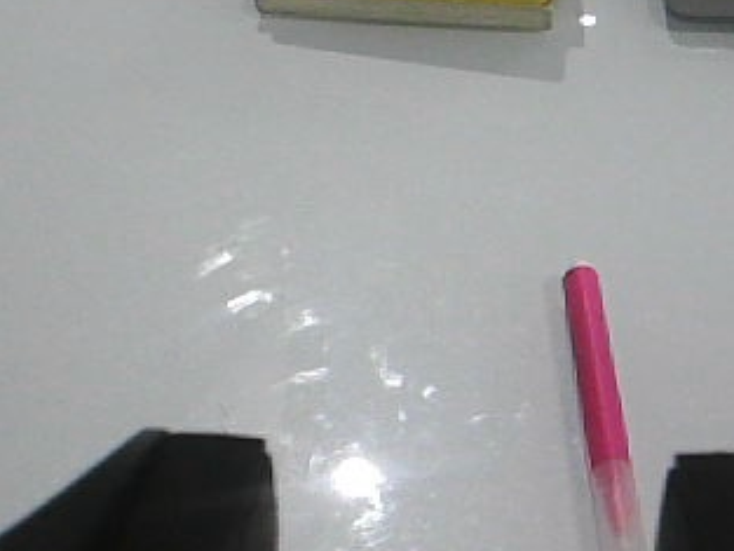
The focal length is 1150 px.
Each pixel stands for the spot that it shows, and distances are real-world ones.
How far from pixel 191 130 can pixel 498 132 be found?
144 mm

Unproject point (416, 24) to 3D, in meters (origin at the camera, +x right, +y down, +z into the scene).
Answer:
(0.026, -0.130, 0.595)

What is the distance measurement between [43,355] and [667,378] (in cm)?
24.5

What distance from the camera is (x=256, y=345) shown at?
18.31 inches

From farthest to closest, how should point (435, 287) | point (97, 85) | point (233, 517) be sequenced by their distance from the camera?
point (97, 85), point (435, 287), point (233, 517)

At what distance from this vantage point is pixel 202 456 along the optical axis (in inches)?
4.50

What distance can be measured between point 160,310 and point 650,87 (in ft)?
0.857

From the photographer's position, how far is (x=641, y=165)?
525mm

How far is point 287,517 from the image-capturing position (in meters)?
0.417

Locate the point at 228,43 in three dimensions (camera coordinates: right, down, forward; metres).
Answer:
(-0.069, -0.117, 0.589)

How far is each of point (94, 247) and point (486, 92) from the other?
19.8 cm

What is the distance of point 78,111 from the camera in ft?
1.828

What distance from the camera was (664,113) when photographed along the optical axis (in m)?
0.547

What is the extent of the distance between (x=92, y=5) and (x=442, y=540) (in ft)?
1.150

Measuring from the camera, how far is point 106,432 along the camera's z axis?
44.2cm

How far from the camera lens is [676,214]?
1.656 ft

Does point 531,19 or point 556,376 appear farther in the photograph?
point 531,19

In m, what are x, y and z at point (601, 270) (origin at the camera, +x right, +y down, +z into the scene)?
(0.100, -0.002, 0.484)

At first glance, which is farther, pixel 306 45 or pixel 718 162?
pixel 306 45

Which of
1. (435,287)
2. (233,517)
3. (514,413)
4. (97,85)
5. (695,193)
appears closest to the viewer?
(233,517)

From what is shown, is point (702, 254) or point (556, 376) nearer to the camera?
point (556, 376)

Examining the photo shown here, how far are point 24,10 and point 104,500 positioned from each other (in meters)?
0.551

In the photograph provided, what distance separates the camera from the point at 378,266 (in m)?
0.490
